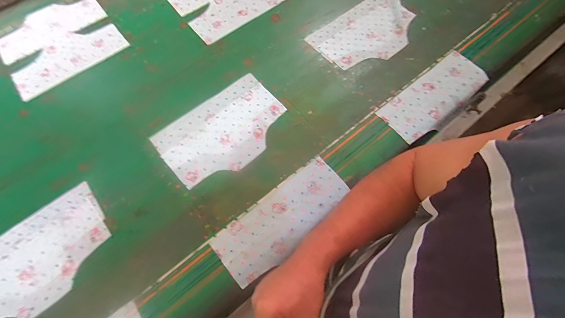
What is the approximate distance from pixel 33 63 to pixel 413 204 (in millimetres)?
1123

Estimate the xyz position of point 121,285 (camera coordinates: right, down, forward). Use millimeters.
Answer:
(-343, 269, 596)

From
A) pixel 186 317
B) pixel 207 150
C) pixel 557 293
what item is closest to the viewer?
pixel 557 293

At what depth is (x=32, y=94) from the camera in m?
0.820

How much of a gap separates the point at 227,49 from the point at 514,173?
0.799 metres

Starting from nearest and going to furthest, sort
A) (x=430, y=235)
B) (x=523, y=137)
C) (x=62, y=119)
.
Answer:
(x=523, y=137) → (x=430, y=235) → (x=62, y=119)

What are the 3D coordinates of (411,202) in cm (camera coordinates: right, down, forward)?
(18.0, 6.1, 39.2)

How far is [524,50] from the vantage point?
2.889 feet

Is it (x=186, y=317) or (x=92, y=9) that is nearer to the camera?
(x=186, y=317)

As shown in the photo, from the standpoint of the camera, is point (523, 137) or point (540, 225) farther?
point (523, 137)

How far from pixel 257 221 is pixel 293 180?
12.9 centimetres

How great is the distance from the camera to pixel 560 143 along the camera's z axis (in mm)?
201

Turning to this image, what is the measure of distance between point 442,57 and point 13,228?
3.895ft

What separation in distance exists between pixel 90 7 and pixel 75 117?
0.438m

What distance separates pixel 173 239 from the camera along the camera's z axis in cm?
63.2

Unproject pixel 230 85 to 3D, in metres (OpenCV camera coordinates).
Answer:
(-0.148, -0.210, 0.797)

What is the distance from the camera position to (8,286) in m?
0.603

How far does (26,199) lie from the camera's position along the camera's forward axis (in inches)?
27.12

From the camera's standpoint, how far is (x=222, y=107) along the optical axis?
76.4 centimetres

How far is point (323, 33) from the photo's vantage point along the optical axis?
866 millimetres

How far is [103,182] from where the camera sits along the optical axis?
2.270 ft

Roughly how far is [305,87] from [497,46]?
644 mm

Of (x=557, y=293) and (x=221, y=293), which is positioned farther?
(x=221, y=293)
